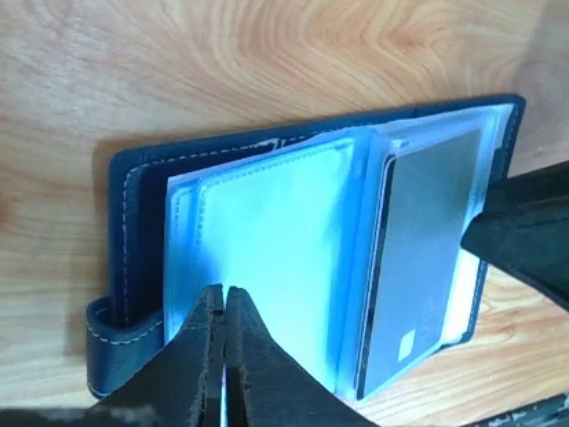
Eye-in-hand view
What margin of depth does the grey credit card near (420, 243) have over pixel (29, 277) (cm)? Leave out the unit. -> 6.5
camera to pixel (201, 420) distance pls
[cm] Leave out the unit. -> 7.2
From the camera, how far is pixel (153, 229) (cm)? Leave out the unit. -> 14.4
Please tell me the depth of pixel (157, 252) as seen from the camera. [cm] Leave out the unit. -> 14.6
From the camera's viewpoint, is pixel (357, 32) closer in than pixel (166, 117)? Write 1 for yes and 0 for no. -> 0
Tell me the distance from the viewpoint to pixel (407, 3). [cm] Leave out the unit. -> 17.3
